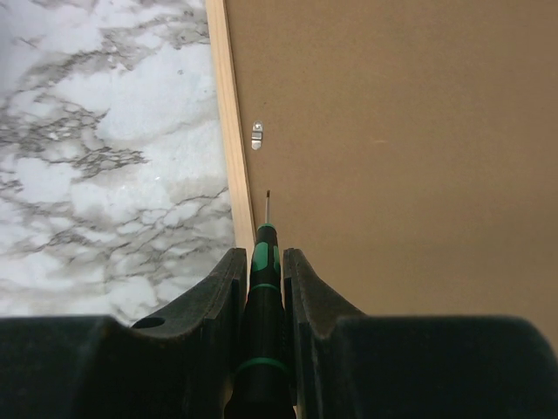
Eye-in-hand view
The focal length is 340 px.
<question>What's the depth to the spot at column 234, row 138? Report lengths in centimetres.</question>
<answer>About 27.0cm.</answer>
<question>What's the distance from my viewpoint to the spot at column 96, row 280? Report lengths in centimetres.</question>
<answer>About 30.5cm.</answer>
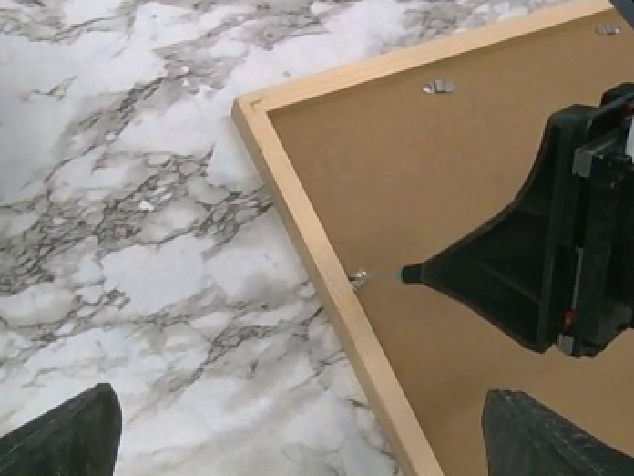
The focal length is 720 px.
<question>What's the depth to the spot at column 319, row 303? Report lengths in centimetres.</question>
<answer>About 42.9cm.</answer>
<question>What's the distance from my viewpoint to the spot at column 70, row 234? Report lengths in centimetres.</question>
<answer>About 40.6cm.</answer>
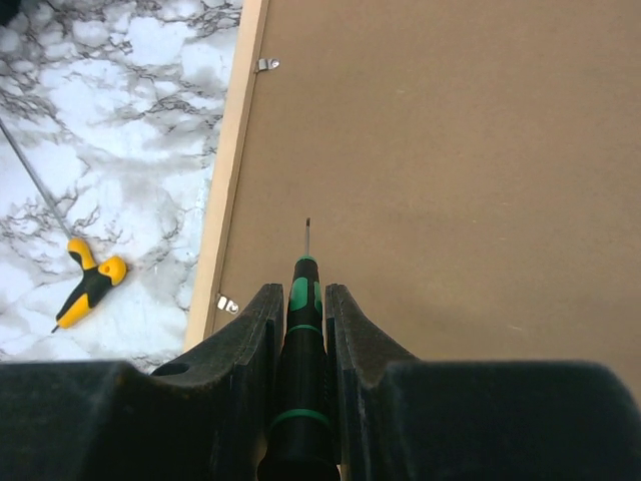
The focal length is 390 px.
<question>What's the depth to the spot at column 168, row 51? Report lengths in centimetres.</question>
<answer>About 31.6cm.</answer>
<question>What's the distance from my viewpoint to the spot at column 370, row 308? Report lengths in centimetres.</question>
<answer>About 25.8cm.</answer>
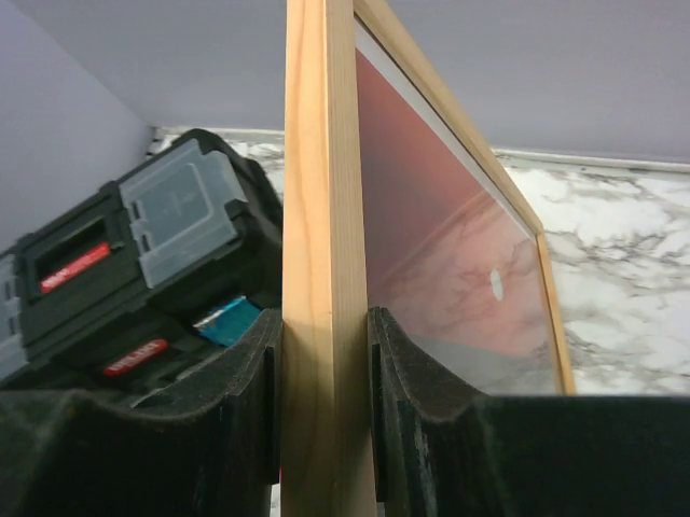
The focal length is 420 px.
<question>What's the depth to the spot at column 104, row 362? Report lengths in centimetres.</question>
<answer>About 45.4cm.</answer>
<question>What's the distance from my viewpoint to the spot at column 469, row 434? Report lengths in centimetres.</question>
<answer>About 3.3cm.</answer>
